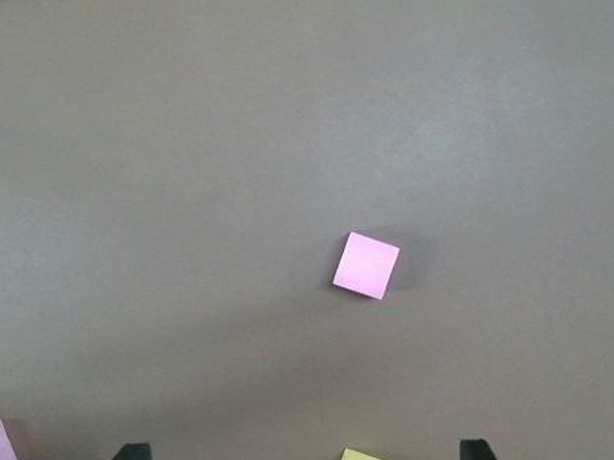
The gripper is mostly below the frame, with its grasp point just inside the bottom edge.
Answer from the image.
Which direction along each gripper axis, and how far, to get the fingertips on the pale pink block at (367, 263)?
Estimate: 0.044 m to the right, 0.005 m up and 0.432 m forward.
